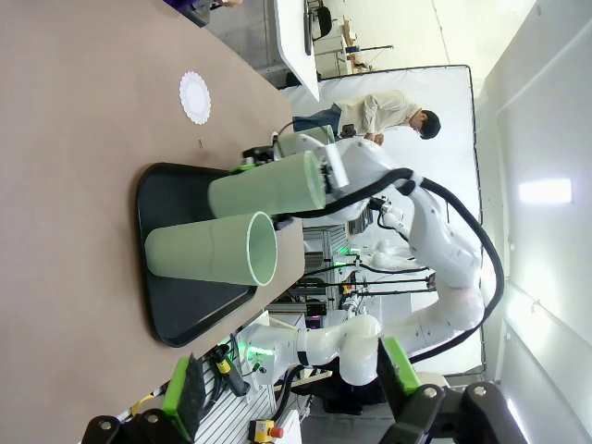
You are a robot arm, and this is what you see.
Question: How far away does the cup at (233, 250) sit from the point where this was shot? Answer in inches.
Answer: 13.9 in

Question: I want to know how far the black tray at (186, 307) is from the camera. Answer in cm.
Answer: 50.5 cm

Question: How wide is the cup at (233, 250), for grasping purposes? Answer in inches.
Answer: 2.7 in

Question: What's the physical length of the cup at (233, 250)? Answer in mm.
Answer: 168 mm

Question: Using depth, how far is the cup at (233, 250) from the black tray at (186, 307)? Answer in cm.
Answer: 21.1 cm

